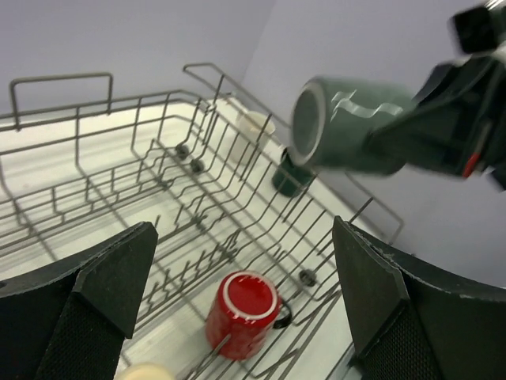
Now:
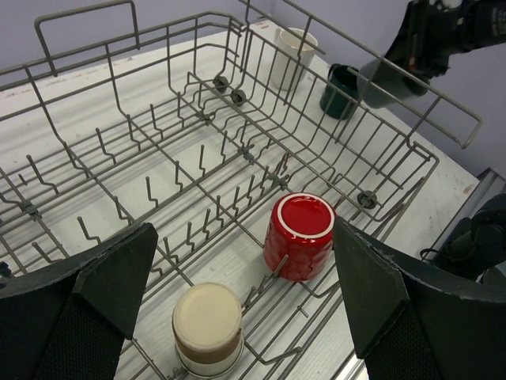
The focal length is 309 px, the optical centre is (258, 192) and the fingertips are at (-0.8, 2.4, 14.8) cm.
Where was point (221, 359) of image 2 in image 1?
out of view
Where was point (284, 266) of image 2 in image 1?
[225, 345]
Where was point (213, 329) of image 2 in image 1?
out of view
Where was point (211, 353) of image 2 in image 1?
out of view
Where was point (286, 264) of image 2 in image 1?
[227, 342]
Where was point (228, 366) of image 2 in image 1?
out of view
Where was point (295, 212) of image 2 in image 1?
[240, 291]
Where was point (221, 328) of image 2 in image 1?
out of view
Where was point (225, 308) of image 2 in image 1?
out of view
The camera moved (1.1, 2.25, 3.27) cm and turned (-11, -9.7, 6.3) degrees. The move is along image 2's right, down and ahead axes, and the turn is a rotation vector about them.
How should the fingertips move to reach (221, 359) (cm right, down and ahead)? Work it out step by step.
In image 1: out of view, so can't triangulate
Estimated depth ~ 29.7 cm
Right of the camera ~ -3.5 cm
Down from the camera ~ 16.2 cm
Offset = (right, down, depth) - fingertips = (-3.5, 16.2, 29.7) - (-0.8, 2.4, 14.8) = (-2.7, 13.8, 14.9) cm
If I closed now, would that point be between the fingertips? no
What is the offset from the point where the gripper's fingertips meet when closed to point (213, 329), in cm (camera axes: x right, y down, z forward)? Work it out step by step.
In image 1: out of view, so can't triangulate
Estimated depth ~ 28.0 cm
Right of the camera = (x - centre x) * depth / focal length = (213 - 258) * 28.0 / 309 = -4.1 cm
Down from the camera = (y - centre y) * depth / focal length = (329 - 192) * 28.0 / 309 = 12.4 cm
Offset = (right, down, depth) - fingertips = (-4.1, 12.4, 28.0) - (-0.8, 2.4, 14.8) = (-3.3, 10.0, 13.2) cm
If I closed now, would that point be between the fingertips? no
